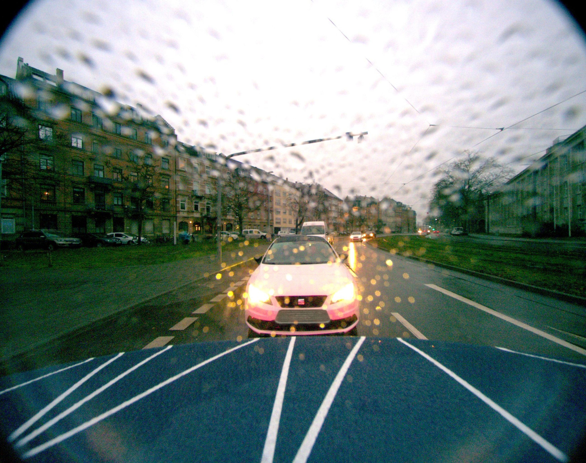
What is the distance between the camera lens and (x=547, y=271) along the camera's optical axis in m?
7.14

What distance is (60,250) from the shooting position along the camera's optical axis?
15.7 m

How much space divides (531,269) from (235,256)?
1415cm

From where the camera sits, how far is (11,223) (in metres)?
22.2

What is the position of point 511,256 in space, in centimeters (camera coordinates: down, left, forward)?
(116, -1089, 1031)

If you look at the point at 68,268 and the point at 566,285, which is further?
the point at 68,268

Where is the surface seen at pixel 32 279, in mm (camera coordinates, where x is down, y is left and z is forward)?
(1541, 8793, 6911)

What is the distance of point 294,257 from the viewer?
18.9 feet

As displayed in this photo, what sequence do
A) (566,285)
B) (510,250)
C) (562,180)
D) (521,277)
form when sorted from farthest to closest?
(562,180) → (510,250) → (521,277) → (566,285)

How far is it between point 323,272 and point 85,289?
692cm

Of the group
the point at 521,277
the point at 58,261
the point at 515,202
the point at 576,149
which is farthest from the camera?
the point at 515,202

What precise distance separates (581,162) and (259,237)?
140 feet

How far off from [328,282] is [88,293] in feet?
21.8

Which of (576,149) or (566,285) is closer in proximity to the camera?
(566,285)

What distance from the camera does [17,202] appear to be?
22345mm

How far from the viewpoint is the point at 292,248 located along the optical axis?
441 centimetres

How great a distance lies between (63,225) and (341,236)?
49.1 m

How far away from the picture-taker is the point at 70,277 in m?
7.29

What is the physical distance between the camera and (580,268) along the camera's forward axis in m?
7.47

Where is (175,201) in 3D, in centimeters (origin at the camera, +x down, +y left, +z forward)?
(-562, 2078, 3593)

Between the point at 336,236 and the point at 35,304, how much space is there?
4876cm

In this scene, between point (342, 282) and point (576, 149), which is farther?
point (576, 149)

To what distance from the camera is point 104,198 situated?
28.4m
